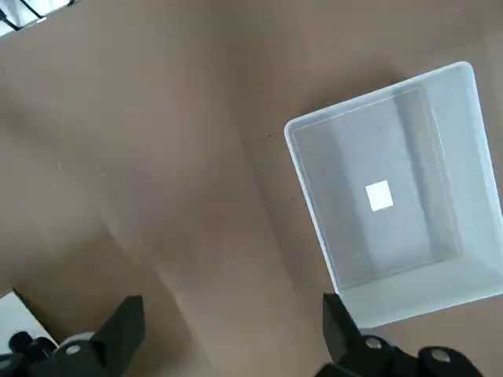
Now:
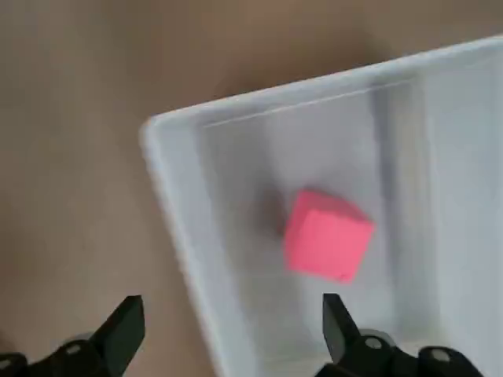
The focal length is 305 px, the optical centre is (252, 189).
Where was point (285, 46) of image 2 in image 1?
[339, 78]
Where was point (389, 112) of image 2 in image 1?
[407, 109]
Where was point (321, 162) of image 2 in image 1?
[367, 145]
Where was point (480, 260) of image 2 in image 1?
[478, 192]
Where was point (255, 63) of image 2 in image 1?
[322, 90]
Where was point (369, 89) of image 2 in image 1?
[392, 96]
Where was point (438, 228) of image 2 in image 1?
[450, 180]
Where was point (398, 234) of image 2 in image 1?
[424, 187]
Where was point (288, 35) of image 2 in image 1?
[340, 72]
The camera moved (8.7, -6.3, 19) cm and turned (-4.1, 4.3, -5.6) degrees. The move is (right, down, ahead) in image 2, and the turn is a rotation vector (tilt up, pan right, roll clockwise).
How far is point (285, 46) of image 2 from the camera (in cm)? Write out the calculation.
Same point in image 1: (339, 78)
Lens distortion: small
Corrected for the turn = (339, 78) rotated by (4.1, -4.3, 5.6) degrees = (328, 63)
Shift in x = 328 - 285 = 43 px
Pixels from centre = 328 - 252 = 76 px
Depth = (focal length * move right - pixels from centre * move ahead) / shift = (305 * 8.7 - 76 * 19) / 43 = (2653.5 - 1444) / 43 = 1209.5 / 43 = 28.1 cm
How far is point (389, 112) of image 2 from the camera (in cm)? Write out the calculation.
Same point in image 1: (407, 109)
Lens distortion: small
Corrected for the turn = (407, 109) rotated by (4.1, -4.3, 5.6) degrees = (390, 103)
Shift in y = 103 - 112 = -9 px, too small to triangulate
Depth ~ 29.4 cm
